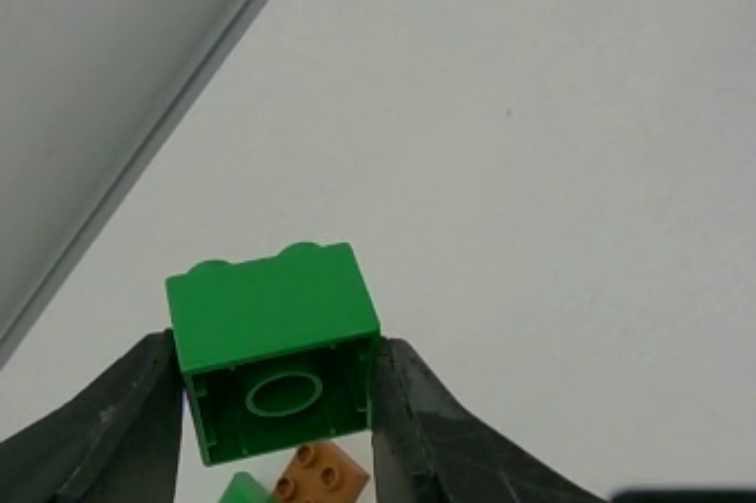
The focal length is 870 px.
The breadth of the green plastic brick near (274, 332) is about 3.0 cm.
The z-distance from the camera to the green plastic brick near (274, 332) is 13.1 cm.
